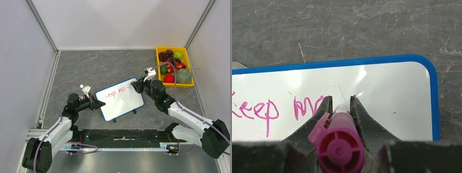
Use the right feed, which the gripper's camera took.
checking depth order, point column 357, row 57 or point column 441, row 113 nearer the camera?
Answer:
point column 441, row 113
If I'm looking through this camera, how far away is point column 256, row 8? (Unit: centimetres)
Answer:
56
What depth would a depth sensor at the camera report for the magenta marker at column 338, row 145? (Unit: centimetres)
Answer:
7
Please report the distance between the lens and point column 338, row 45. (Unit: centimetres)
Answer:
41
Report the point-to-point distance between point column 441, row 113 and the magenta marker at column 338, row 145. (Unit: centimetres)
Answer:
26
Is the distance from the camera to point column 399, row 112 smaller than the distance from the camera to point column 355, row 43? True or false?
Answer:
True
